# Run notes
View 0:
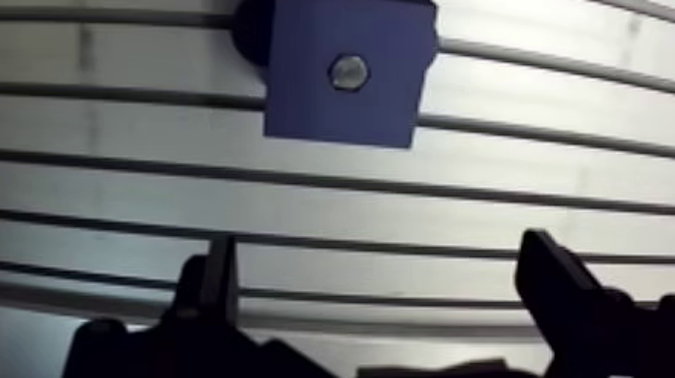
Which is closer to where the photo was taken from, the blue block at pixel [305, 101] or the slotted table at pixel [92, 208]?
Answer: blue block
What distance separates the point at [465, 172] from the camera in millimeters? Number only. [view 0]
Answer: 387
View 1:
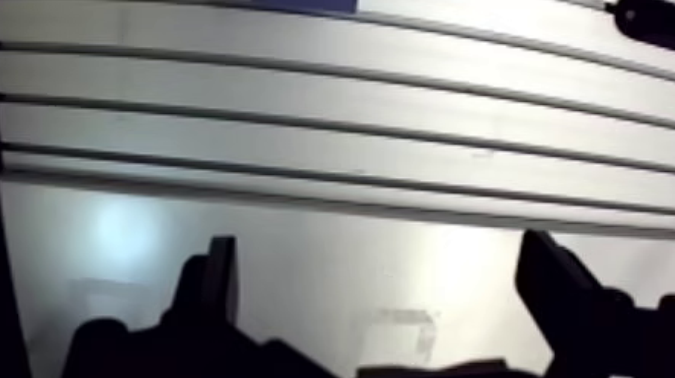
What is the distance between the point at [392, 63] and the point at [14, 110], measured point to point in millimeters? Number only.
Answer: 346
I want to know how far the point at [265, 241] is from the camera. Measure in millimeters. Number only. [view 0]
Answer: 407
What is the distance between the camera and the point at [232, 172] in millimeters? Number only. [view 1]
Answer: 529
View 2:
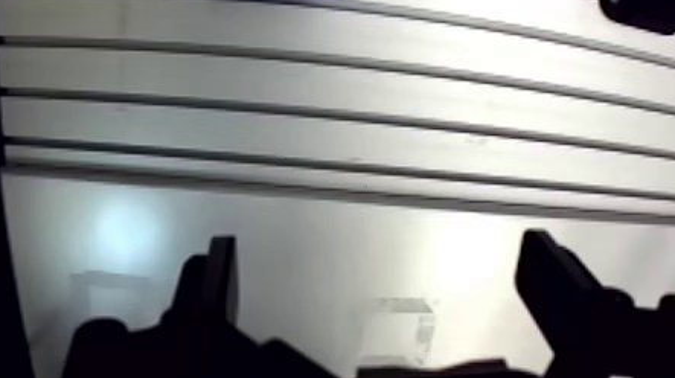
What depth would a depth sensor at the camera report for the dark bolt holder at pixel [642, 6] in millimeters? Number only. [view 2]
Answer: 482
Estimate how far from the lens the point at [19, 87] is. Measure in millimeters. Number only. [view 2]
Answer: 484
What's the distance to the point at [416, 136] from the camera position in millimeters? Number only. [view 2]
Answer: 544
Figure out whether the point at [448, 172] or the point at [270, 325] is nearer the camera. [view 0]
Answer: point at [448, 172]
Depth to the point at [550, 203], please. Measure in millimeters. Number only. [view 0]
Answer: 410
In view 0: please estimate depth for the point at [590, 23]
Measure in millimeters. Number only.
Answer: 337
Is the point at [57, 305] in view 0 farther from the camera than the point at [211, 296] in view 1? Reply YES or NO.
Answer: YES
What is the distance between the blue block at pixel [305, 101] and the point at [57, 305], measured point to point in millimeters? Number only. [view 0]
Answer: 277
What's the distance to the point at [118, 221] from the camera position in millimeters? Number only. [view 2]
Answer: 539
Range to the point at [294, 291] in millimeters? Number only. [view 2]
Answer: 595
